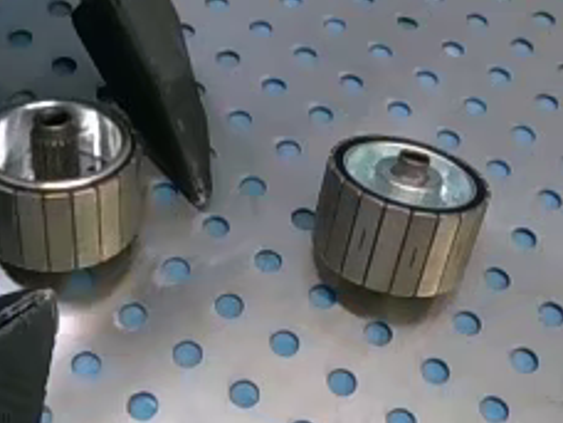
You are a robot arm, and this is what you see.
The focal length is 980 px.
How much is the width of the metal roller near column 401, row 209?
(a) 1.4 inches (b) 2.6 inches
a
Where along the depth axis is the metal roller near column 401, row 209, counting from the camera?
(a) 8.1 inches (b) 4.4 inches (c) 14.8 inches
a
